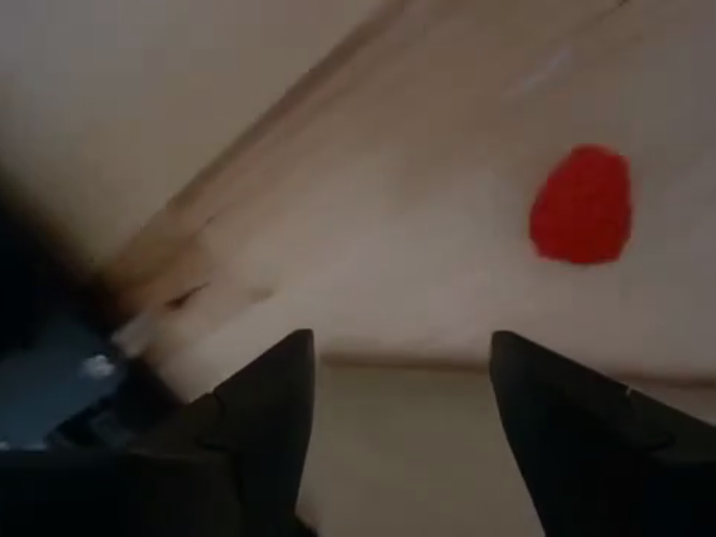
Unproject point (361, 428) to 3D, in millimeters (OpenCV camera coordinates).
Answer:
(1, 58, 175)

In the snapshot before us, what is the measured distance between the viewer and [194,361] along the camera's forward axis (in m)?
0.201

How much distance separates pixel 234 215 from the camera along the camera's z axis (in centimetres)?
16.1

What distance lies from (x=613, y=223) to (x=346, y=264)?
0.079m

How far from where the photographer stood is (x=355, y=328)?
171 millimetres

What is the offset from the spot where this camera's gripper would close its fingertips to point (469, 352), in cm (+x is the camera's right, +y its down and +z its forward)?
(2.7, 0.8, 5.3)

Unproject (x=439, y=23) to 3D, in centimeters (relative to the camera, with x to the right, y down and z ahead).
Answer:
(2.0, -6.0, 11.9)

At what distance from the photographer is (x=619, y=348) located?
0.485 feet

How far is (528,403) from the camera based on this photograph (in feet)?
0.287

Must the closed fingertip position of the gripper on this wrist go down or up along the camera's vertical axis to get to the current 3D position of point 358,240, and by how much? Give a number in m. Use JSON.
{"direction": "up", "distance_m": 0.029}

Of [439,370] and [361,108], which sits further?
[439,370]

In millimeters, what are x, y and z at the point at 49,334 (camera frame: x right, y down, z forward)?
(-115, 25, 178)

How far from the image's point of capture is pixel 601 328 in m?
0.147

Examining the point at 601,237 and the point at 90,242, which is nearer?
the point at 601,237

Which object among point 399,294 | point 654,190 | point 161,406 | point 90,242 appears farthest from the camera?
point 161,406

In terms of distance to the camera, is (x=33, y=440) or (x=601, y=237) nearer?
(x=601, y=237)

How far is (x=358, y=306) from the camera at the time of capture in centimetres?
16.6

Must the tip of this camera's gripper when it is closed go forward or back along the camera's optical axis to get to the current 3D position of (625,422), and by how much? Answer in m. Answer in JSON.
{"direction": "back", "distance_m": 0.045}

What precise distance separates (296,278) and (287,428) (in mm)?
90

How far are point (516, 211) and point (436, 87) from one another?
41 millimetres

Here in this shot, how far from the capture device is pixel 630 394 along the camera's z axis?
74 mm

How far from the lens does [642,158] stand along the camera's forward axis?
0.121 metres

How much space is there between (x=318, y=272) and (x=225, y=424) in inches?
4.00

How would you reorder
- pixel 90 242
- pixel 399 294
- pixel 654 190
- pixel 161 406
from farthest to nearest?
pixel 161 406, pixel 90 242, pixel 399 294, pixel 654 190

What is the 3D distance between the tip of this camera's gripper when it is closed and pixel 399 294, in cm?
5.2

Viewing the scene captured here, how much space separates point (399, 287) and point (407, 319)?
1.3 cm
